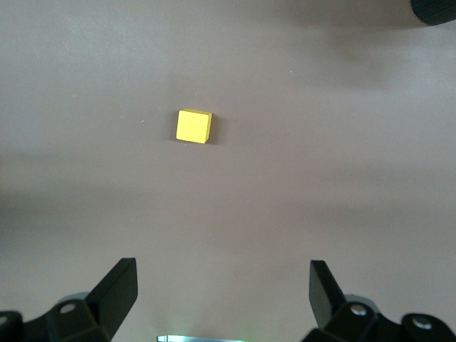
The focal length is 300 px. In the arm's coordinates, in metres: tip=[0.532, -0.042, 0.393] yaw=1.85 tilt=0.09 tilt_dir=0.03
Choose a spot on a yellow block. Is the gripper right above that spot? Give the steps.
Yellow block: pixel (193, 123)
Where the gripper would land: (242, 149)
Error right in the picture ≈ -0.079 m
Error up in the picture ≈ 0.055 m
Picture right, in the arm's axes = (cos(yaw), sin(yaw)) = (cos(1.85), sin(1.85)) = (-0.276, 0.961)
Picture up, in the arm's axes = (-sin(yaw), cos(yaw)) = (-0.961, -0.276)
Move = error right × picture right + error up × picture up = -0.079 × (-0.276, 0.961) + 0.055 × (-0.961, -0.276) = (-0.031, -0.091) m
New position = tip + move = (0.532, -0.042) + (-0.031, -0.091) = (0.501, -0.133) m
Length of the move = √((-0.031)² + (-0.091)²) = 0.096 m
Lined up (within 0.02 m)? 0.096 ≥ 0.02, so no
